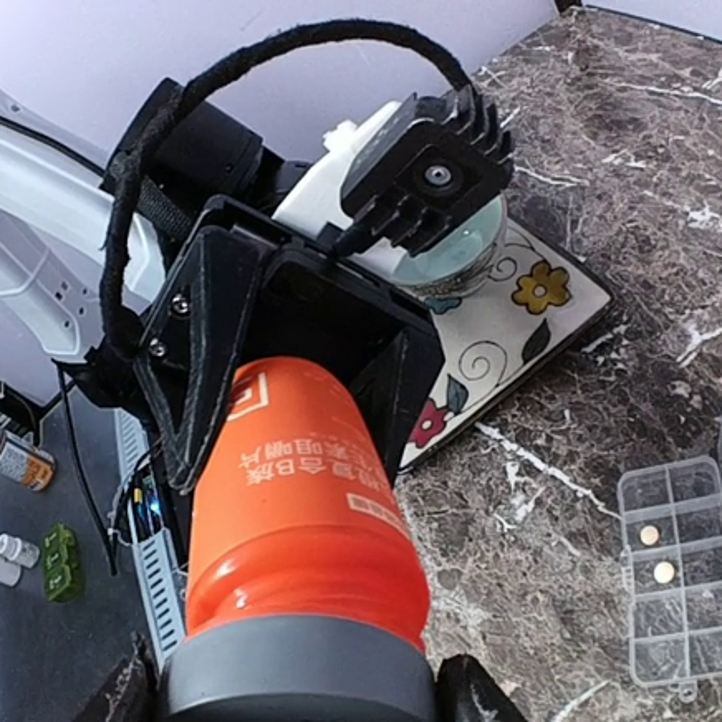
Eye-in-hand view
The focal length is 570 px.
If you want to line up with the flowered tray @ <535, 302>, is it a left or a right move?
My answer: right.
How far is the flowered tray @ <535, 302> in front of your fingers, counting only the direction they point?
Around 33.7 cm to go.
